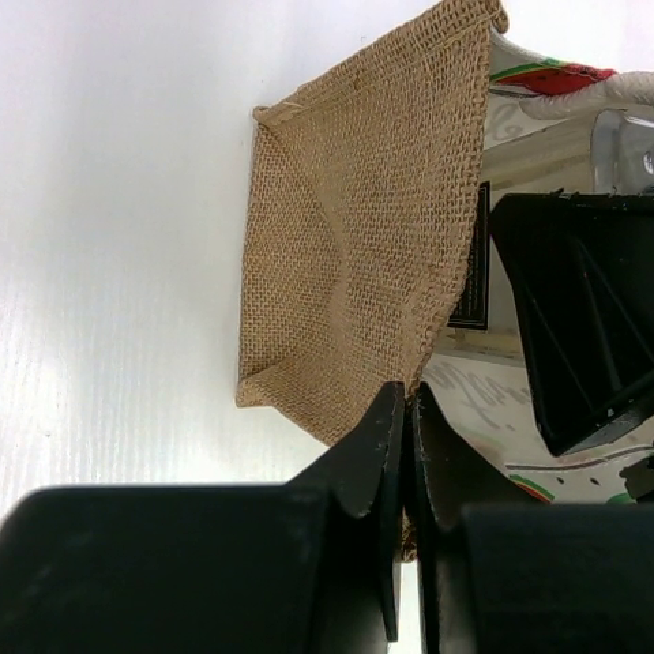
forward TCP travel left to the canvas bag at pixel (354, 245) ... 5.7 centimetres.
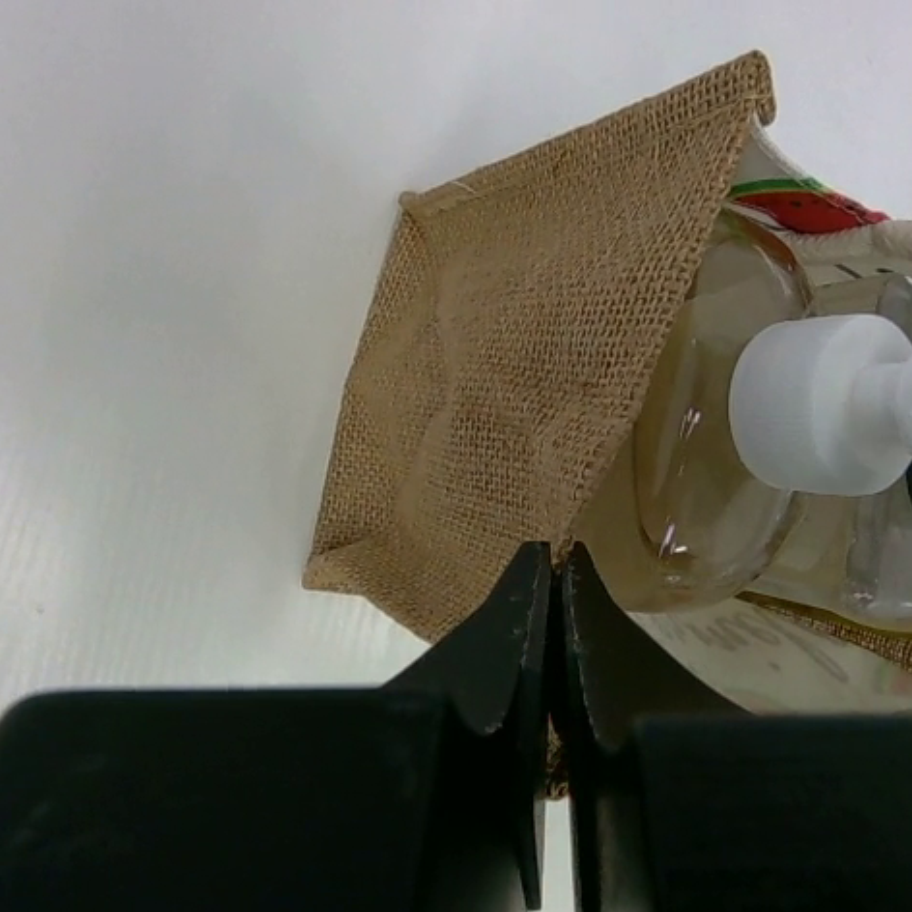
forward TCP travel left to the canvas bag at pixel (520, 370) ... 3.9 centimetres.
